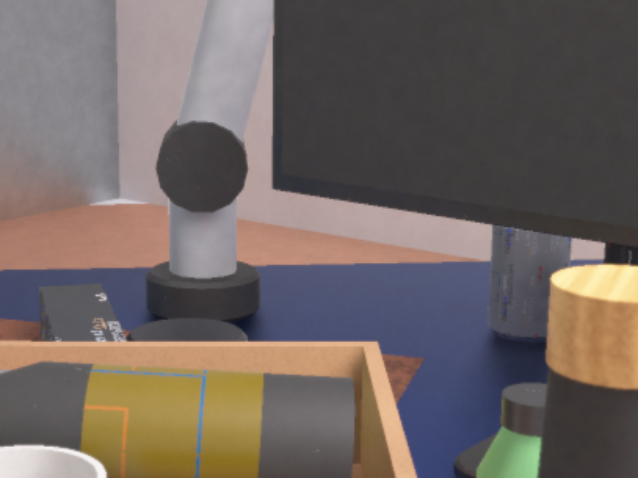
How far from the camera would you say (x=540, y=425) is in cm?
51.9

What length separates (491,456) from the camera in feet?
1.749

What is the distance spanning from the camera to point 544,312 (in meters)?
0.999

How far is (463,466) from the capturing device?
0.733 m

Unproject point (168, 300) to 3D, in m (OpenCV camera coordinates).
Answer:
(-0.122, 0.050, 1.044)

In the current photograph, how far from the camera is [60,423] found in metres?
0.541

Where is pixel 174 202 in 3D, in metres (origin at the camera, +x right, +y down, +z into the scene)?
(-0.115, -0.029, 1.027)

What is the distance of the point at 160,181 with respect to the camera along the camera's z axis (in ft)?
3.353

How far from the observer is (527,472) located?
0.519 m

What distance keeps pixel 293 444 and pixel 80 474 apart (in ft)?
0.297

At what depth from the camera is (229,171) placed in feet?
3.361

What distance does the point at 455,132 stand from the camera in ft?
2.591

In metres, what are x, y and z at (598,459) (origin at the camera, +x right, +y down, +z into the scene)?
(0.054, 0.043, 0.246)
